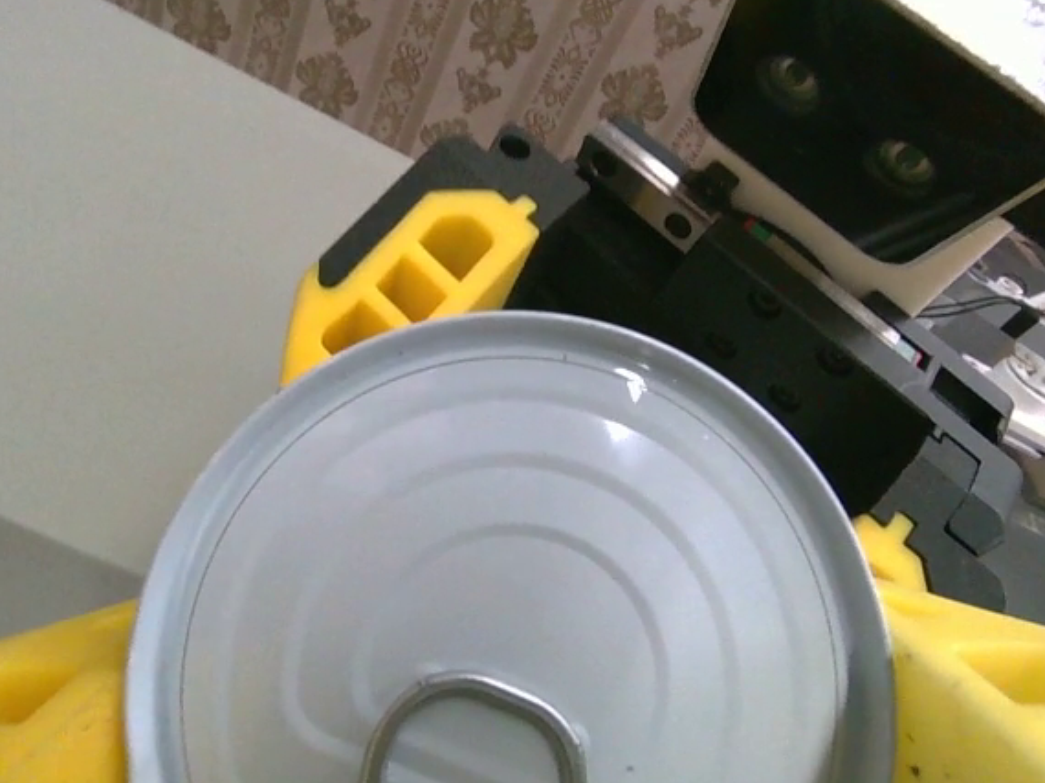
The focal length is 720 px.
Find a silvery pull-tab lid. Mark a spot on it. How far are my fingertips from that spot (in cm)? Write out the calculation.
Where the fingertips would meet: pixel (515, 612), depth ≈ 9.4 cm
Silvery pull-tab lid: pixel (508, 551), depth ≈ 6.8 cm
Forward = object depth − fingertip depth = 6.8 − 9.4 = -2.6 cm
Right of the fingertips ≈ -0.1 cm
Down from the fingertips ≈ -1.5 cm
Distance = √(forward² + right² + down²) = √((-2.6)² + (-0.1)² + (-1.5)²) = 3.0 cm
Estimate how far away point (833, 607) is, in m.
0.068
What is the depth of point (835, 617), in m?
0.068
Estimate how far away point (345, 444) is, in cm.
7.1
